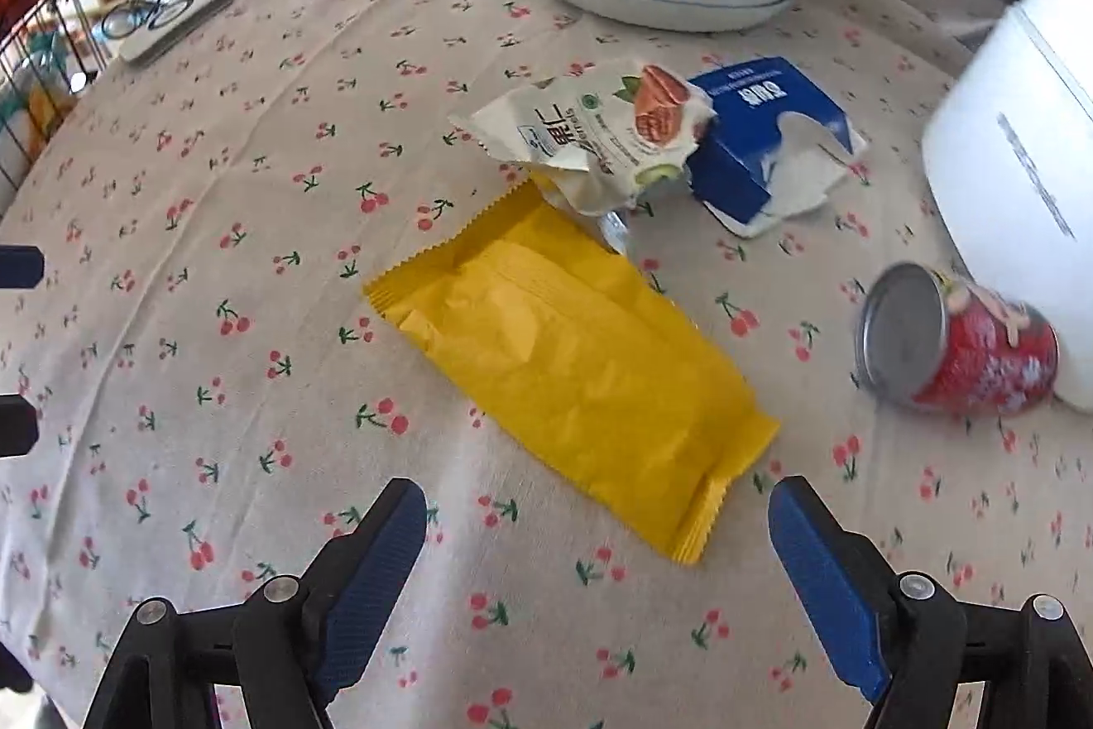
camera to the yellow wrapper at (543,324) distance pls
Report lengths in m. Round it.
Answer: 0.15
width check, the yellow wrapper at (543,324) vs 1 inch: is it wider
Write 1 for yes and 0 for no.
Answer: 1
